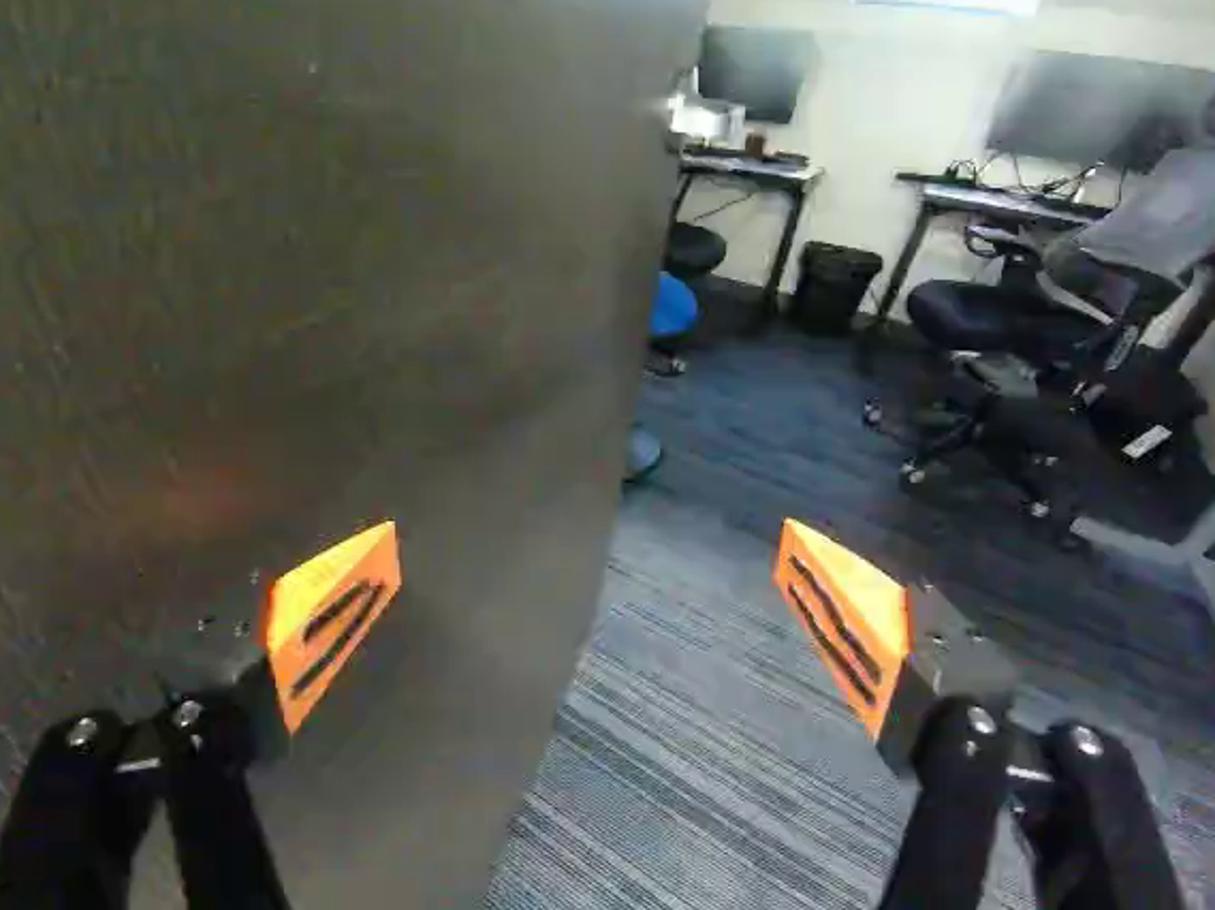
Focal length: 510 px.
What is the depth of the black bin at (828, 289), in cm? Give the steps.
Physical size ≈ 32.4 cm
Endpoints: (800, 282), (864, 298)
Size in pixels = √((864 - 800)² + (298 - 282)²) = 66 px
Depth = focal length · physical size / size in pixels = 510 · 32.4 / 66 = 250.4 cm
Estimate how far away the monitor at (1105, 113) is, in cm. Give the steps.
Physical size ≈ 36.7 cm
Endpoints: (1100, 161), (1113, 57)
Size in pixels = √((1113 - 1100)² + (161 - 57)²) = 105 px
Depth = focal length · physical size / size in pixels = 510 · 36.7 / 105 = 178.3 cm
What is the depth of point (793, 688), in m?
1.050
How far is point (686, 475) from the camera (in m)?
1.595
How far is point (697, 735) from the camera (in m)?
0.958
